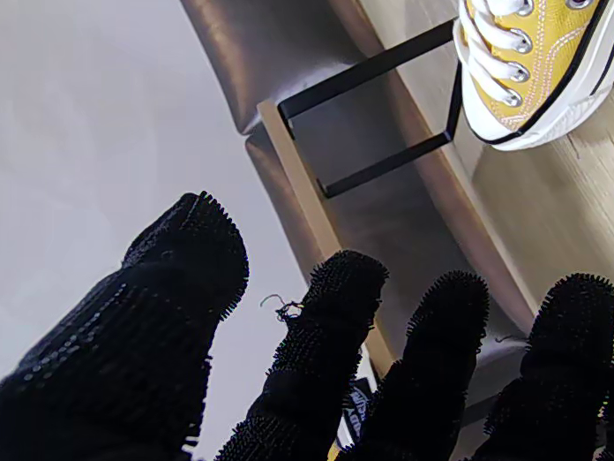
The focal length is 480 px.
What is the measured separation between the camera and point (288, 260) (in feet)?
1.950

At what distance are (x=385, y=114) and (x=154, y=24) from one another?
13.50 inches

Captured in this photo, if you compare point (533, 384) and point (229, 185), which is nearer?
point (533, 384)

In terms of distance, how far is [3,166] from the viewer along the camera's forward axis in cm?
65.7

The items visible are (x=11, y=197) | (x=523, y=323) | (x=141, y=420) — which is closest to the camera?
(x=141, y=420)

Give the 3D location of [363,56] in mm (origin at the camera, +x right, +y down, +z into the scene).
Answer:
(77, -229, 635)

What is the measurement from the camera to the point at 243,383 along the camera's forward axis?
0.567 meters

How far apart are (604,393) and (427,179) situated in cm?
50.5

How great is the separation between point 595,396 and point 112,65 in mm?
709

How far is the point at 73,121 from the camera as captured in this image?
26.13 inches

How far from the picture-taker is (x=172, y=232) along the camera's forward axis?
0.085 m

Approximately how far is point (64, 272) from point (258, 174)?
0.882 feet

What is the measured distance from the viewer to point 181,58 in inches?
26.40

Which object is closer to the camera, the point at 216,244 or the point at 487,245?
the point at 216,244

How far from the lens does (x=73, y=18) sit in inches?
27.11

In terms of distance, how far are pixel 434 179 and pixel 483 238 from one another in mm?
94

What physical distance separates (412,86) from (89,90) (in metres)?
0.427

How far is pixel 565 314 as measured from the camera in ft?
0.342

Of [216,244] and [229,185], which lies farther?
[229,185]

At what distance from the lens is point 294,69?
2.140ft

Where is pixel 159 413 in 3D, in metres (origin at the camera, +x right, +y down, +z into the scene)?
(-0.019, 0.024, 0.064)

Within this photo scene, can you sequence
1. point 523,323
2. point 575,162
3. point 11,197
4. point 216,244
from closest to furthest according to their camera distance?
point 216,244 < point 575,162 < point 523,323 < point 11,197

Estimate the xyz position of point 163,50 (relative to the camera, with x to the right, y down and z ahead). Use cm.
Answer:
(-19.2, -24.3, 67.4)
